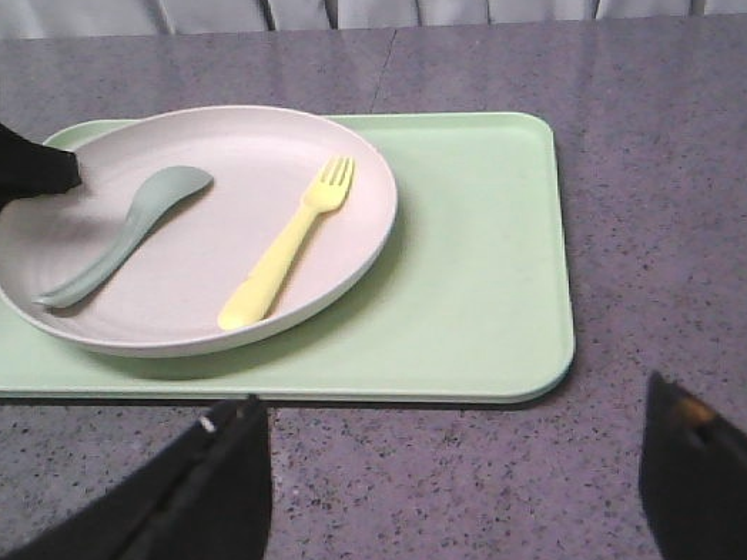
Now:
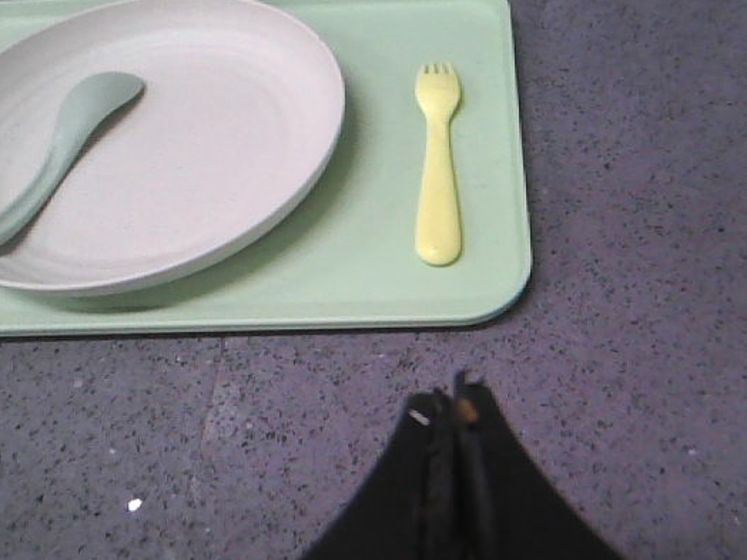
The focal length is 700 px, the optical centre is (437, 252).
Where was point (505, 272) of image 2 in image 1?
[547, 357]
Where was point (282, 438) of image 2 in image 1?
[327, 505]
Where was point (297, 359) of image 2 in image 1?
[345, 431]
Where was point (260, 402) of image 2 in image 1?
[307, 470]
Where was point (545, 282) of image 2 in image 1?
[587, 368]
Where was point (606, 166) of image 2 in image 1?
[645, 266]
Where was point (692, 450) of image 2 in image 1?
hidden
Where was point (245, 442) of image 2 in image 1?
[291, 508]
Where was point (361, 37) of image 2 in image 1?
[415, 154]
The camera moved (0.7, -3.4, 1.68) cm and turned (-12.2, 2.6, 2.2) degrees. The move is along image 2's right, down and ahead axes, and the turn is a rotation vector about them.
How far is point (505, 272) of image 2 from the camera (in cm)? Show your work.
Same point in image 1: (547, 357)
Lens distortion: small
Without the rotation = (547, 357) rotated by (12.2, -2.6, -2.2) degrees = (515, 203)
Shift in y = 203 - 272 = -69 px
Pixels from centre = 203 - 252 = -49 px
Depth = (focal length · move down - pixels from centre · move ahead) / shift = (700 · (-3.4) - (-49) · 1.68) / (-69) = (-2380 - (-82.32)) / (-69) = -2297.68 / (-69) = 33.3 cm
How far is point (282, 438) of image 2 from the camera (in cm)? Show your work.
Same point in image 1: (327, 505)
Lens distortion: small
Without the rotation = (327, 505) rotated by (12.2, -2.6, -2.2) degrees = (307, 352)
Shift in y = 352 - 438 = -86 px
Pixels from centre = 352 - 252 = 100 px
Depth = (focal length · move down - pixels from centre · move ahead) / shift = (700 · (-3.4) - 100 · 1.68) / (-86) = (-2380 - 168) / (-86) = -2548 / (-86) = 29.6 cm
